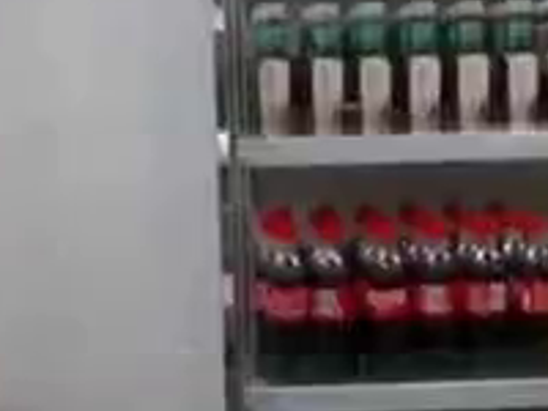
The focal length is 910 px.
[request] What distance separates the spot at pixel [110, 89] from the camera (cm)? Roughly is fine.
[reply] About 187 cm
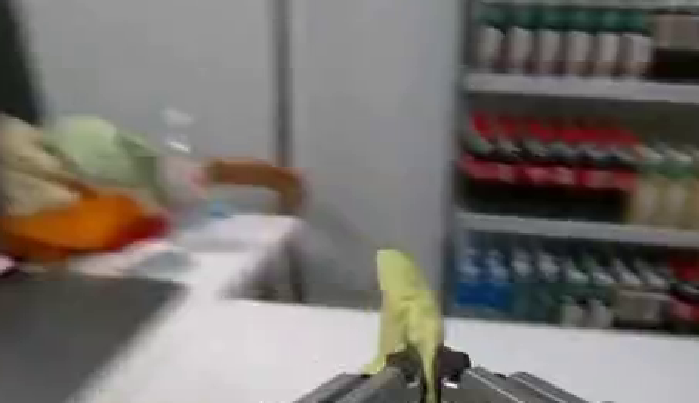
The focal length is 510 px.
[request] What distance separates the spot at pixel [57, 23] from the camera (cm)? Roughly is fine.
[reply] About 213 cm
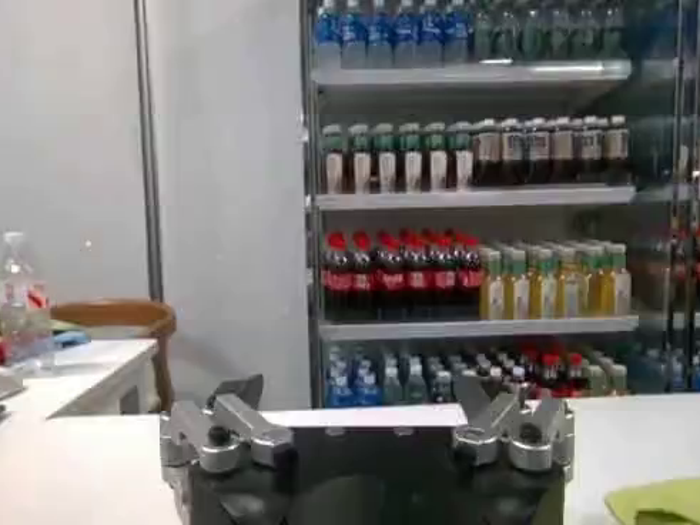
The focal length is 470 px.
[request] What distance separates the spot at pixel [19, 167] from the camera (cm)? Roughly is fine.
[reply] About 182 cm
